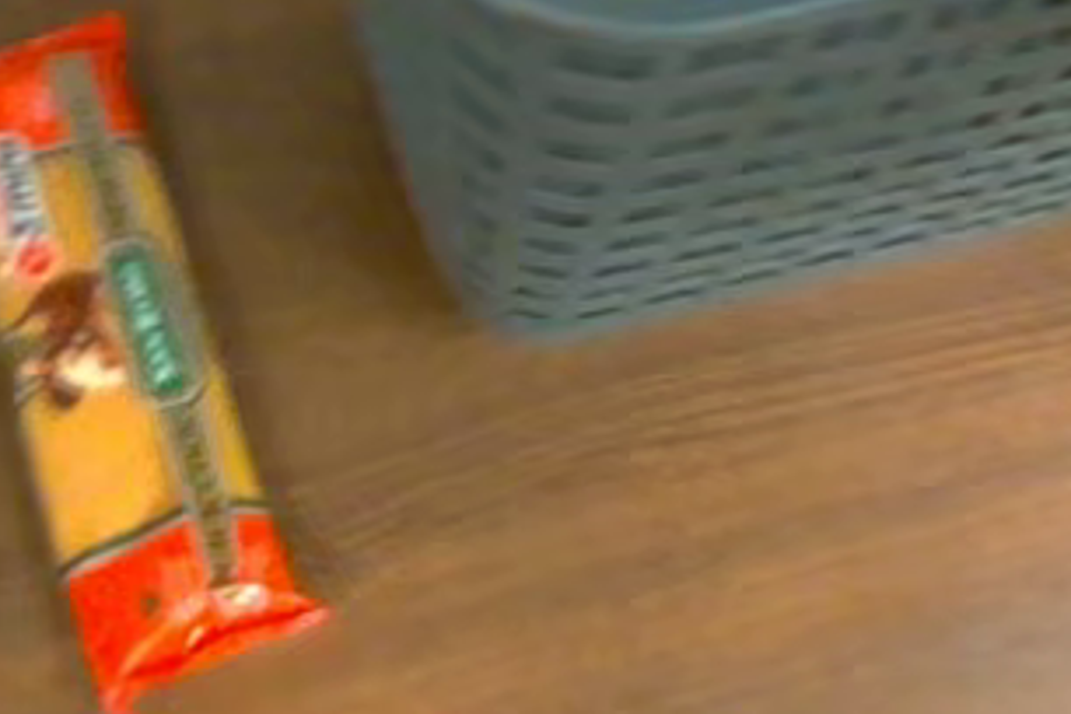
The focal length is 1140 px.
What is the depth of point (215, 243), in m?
0.52
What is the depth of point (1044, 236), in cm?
57.7
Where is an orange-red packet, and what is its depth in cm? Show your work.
Location: (148, 484)
Edge pixels: (15, 396), (204, 333)
Apparent size = √((204 - 15)² + (396 - 333)²) = 199 px
Real size ≈ 7.8 cm
Depth = focal length · real size / apparent size = 1140 · 7.8 / 199 = 44.7 cm
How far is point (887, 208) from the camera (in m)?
0.45
